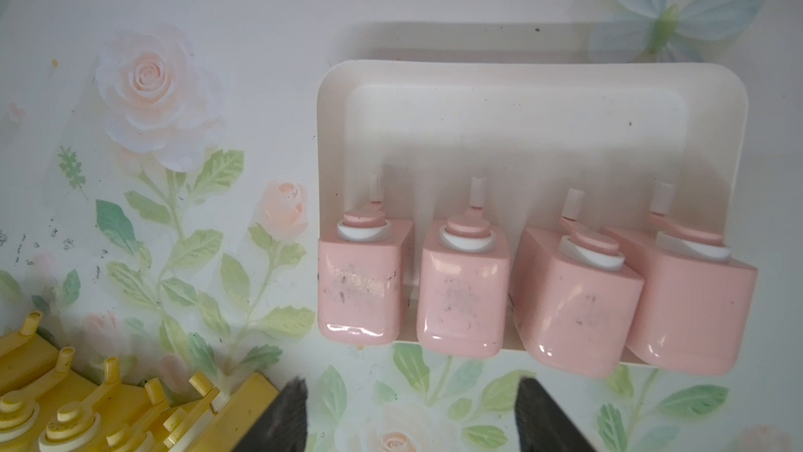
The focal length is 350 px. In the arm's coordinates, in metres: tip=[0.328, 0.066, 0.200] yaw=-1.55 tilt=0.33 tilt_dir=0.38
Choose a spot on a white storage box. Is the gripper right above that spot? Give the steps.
White storage box: pixel (514, 124)
Going straight down, the gripper lands at: (436, 255)
Gap right in the picture ~ 0.055 m
Gap up in the picture ~ 0.075 m
Picture right, in the arm's axes = (cos(yaw), sin(yaw)) = (cos(-1.55), sin(-1.55)) = (0.021, -1.000)
Picture up, in the arm's axes = (-sin(yaw), cos(yaw)) = (1.000, 0.021)
Move = gap right * picture right + gap up * picture up = 0.055 * (0.021, -1.000) + 0.075 * (1.000, 0.021) = (0.076, -0.053) m
Goal = tip + move = (0.328, 0.066) + (0.076, -0.053) = (0.404, 0.013) m
Distance to move = sqrt(0.076**2 + (-0.053)**2) = 0.093 m
Lined up (within 0.02 m)? 0.093 >= 0.02, so no
